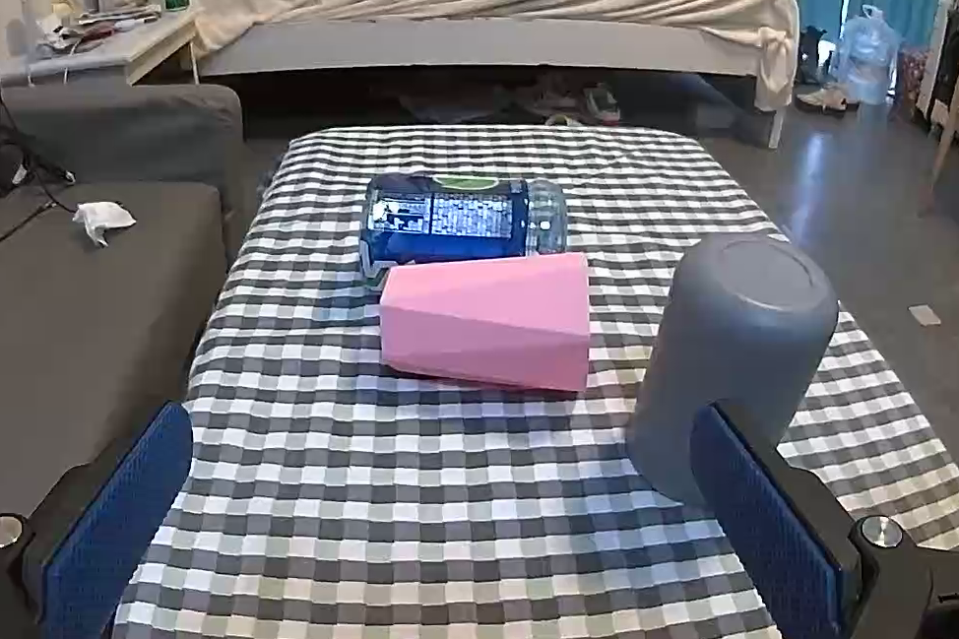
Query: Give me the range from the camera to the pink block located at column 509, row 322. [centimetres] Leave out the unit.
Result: 26.4
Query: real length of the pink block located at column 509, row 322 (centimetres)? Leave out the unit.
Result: 9.5
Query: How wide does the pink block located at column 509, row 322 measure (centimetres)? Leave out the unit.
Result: 5.7
